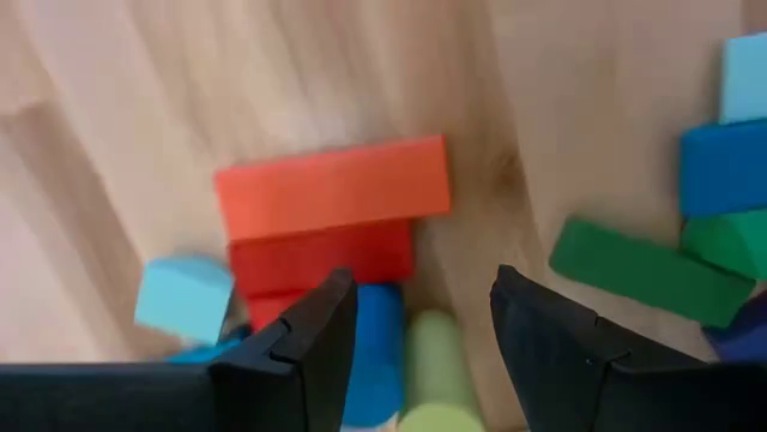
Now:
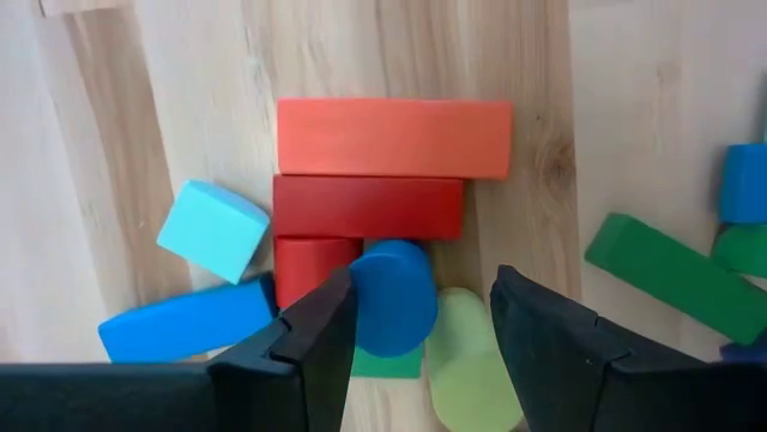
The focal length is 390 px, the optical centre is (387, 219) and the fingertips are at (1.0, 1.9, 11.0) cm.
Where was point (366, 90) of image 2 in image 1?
[299, 142]
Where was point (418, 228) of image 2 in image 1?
[375, 271]
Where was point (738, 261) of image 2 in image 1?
[704, 250]
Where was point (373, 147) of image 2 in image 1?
[315, 203]
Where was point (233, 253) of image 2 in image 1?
[206, 315]
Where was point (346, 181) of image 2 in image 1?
[297, 239]
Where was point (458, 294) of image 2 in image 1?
[427, 322]
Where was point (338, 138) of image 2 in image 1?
[279, 200]
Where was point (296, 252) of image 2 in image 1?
[266, 309]
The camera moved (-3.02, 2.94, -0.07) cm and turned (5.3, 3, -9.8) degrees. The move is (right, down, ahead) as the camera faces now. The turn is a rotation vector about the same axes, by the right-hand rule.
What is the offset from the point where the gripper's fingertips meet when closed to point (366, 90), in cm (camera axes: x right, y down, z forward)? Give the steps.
In image 1: (299, 142)
Lens distortion: small
With the camera's turn undone = (299, 142) rotated by (-5.3, -3, 9.8) degrees = (290, 163)
Parallax in x = 290 - 366 = -76 px
Pixels from centre = 290 - 387 = -97 px
Depth = (focal length * move right - pixels from centre * move ahead) / parallax = (390 * (-3.02) - (-97) * (-0.07)) / (-76) = (-1177.8 - 6.79) / (-76) = -1184.59 / (-76) = 15.6 cm
Right of the camera = (x - centre x) * depth / focal length = (366 - 387) * 15.6 / 390 = -0.8 cm
Down from the camera = (y - centre y) * depth / focal length = (90 - 219) * 15.6 / 390 = -5.2 cm
Offset = (right, down, depth) - fingertips = (-0.8, -5.2, 15.6) - (1.0, 1.9, 11.0) = (-1.8, -7.1, 4.6) cm
Would the fingertips close on that exact spot? no
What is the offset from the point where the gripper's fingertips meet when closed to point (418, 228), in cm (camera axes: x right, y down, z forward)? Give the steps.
In image 1: (375, 271)
Lens distortion: small
With the camera's turn undone = (375, 271) rotated by (-5.3, -3, 9.8) degrees = (342, 304)
Parallax in x = 342 - 418 = -76 px
Pixels from centre = 342 - 387 = -45 px
Depth = (focal length * move right - pixels from centre * move ahead) / parallax = (390 * (-3.02) - (-45) * (-0.07)) / (-76) = (-1177.8 - 3.15) / (-76) = -1180.95 / (-76) = 15.5 cm
Right of the camera = (x - centre x) * depth / focal length = (418 - 387) * 15.5 / 390 = 1.2 cm
Down from the camera = (y - centre y) * depth / focal length = (228 - 219) * 15.5 / 390 = 0.4 cm
Offset = (right, down, depth) - fingertips = (1.2, 0.4, 15.5) - (1.0, 1.9, 11.0) = (0.2, -1.5, 4.5) cm
Would the fingertips close on that exact spot? no
